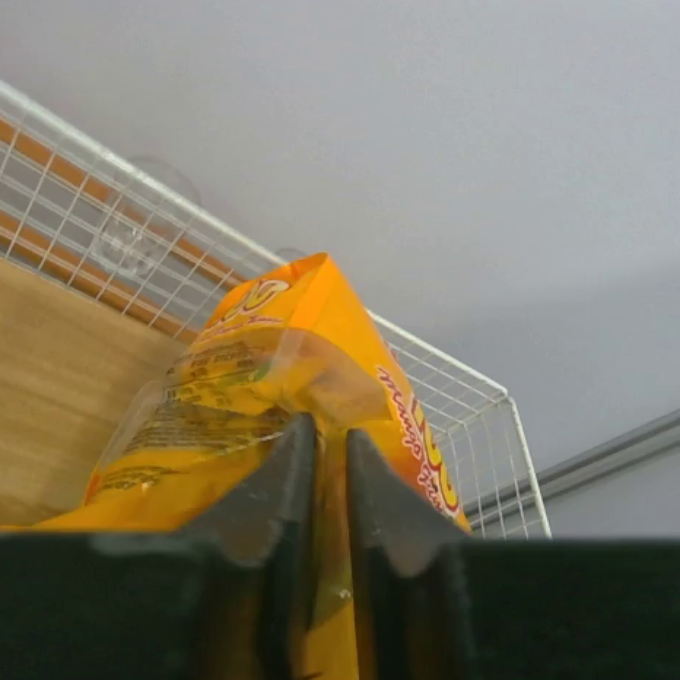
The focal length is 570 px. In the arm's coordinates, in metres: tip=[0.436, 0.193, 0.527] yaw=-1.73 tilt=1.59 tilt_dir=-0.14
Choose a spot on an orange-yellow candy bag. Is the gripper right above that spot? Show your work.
Orange-yellow candy bag: at (301, 343)
Going straight down, the gripper lands at: (328, 430)
Error right in the picture: about -0.017 m
Error up in the picture: about 0.015 m
Picture right, in the arm's axes = (cos(yaw), sin(yaw)) = (cos(-1.73), sin(-1.73)) = (-0.159, -0.987)
Picture up, in the arm's axes = (-sin(yaw), cos(yaw)) = (0.987, -0.159)
Move = error right * picture right + error up * picture up = -0.017 * (-0.159, -0.987) + 0.015 * (0.987, -0.159) = (0.018, 0.014) m
New position = tip + move = (0.436, 0.193) + (0.018, 0.014) = (0.454, 0.207) m
Distance to move = sqrt(0.018^2 + 0.014^2) = 0.023 m
Lined up (within 0.02 m)? 0.023 >= 0.02, so no
